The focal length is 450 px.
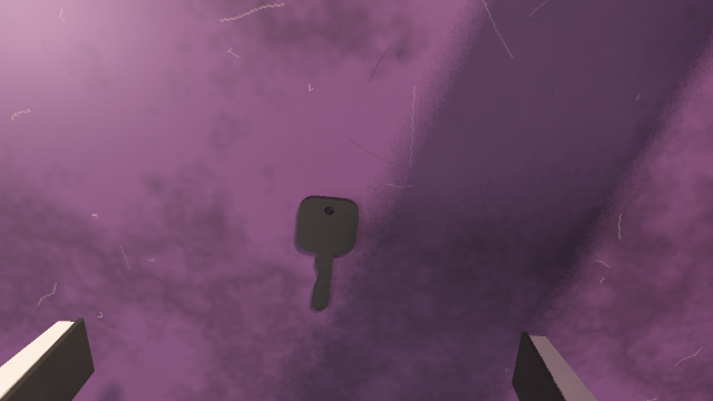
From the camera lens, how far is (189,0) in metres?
0.157

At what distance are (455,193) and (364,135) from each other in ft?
0.148

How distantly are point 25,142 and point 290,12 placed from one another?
11.4 centimetres

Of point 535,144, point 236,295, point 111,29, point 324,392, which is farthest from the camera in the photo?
point 324,392

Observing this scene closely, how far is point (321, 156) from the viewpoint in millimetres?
179

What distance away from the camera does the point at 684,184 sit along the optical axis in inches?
7.46

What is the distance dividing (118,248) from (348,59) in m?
0.125

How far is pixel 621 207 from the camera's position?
0.192m

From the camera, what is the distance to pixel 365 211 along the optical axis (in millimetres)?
189

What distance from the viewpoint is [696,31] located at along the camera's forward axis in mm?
166

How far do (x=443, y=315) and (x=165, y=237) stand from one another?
12.9 cm

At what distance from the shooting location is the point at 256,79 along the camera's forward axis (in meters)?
0.167

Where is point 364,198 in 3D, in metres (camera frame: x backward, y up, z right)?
(-0.187, 0.001, 0.003)

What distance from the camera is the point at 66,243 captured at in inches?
7.47

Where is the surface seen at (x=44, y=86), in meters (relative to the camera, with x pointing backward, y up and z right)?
(-0.166, 0.042, -0.115)

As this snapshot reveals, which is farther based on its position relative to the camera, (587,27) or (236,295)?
(236,295)

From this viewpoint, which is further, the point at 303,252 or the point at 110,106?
the point at 303,252
